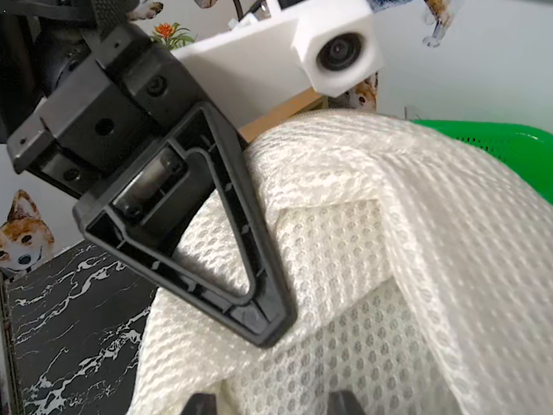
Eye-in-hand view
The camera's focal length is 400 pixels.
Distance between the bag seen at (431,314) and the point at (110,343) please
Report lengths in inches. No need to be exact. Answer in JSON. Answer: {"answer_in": 22}
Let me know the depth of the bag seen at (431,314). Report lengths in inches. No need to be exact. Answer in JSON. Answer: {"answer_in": 4}
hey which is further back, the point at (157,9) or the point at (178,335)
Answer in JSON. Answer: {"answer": "point at (157,9)"}
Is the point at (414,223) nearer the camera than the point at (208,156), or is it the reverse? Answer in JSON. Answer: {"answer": "point at (414,223)"}
